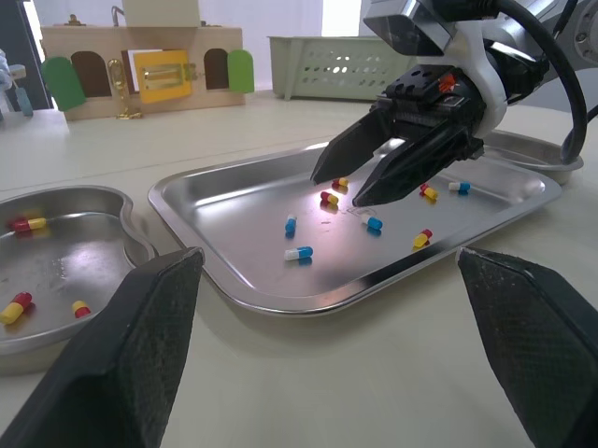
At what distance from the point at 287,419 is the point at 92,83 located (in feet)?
1.947

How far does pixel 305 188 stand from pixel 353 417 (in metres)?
0.232

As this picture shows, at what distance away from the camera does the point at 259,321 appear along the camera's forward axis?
0.625 feet

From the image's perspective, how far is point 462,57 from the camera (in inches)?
7.95

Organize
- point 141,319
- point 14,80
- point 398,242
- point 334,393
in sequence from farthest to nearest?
point 14,80 → point 398,242 → point 334,393 → point 141,319

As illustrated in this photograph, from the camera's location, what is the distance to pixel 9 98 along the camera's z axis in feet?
1.953

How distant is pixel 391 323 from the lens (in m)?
0.192

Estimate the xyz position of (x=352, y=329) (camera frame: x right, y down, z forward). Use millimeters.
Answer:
(26, 53, 188)

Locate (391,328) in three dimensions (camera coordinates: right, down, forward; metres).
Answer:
(0.047, 0.053, 0.189)

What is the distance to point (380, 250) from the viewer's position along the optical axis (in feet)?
0.836

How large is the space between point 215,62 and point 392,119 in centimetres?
47.9

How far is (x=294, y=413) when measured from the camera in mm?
148

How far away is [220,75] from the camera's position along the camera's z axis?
639 mm

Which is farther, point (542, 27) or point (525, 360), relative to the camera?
point (542, 27)

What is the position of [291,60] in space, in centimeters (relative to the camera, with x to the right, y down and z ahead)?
(-1.7, -30.9, 68.4)

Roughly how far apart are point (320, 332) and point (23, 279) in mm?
181

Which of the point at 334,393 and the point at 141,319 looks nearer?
the point at 141,319

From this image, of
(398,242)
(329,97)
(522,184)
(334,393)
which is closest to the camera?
(334,393)

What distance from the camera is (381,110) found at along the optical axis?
0.248 metres

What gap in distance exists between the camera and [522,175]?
32.0 centimetres

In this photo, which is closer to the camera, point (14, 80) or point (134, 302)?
point (134, 302)

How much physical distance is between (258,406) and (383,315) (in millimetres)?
81

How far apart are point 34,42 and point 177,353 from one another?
843mm
